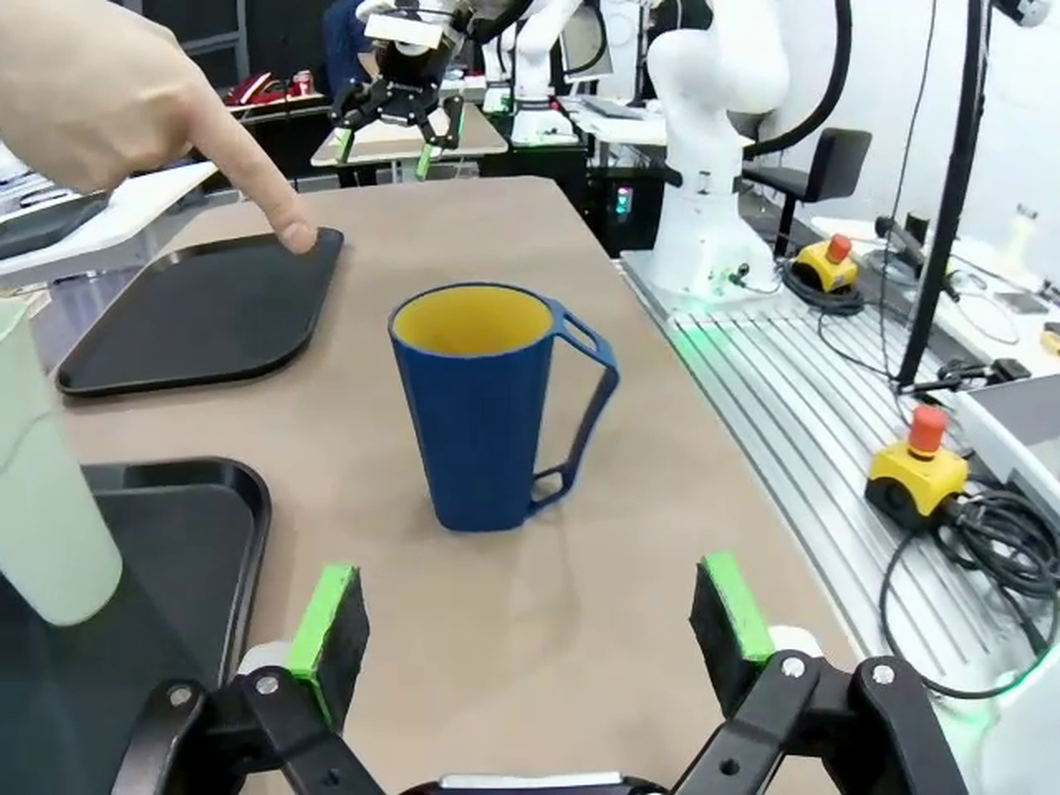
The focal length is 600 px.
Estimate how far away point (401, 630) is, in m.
0.270
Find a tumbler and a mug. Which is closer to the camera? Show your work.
Tumbler: pixel (45, 481), depth ~ 21.6 cm
Mug: pixel (492, 409), depth ~ 26.7 cm
Compare the depths: 21.6 < 26.7
Closer: tumbler
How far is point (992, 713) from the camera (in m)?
0.301
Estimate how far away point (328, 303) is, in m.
0.556
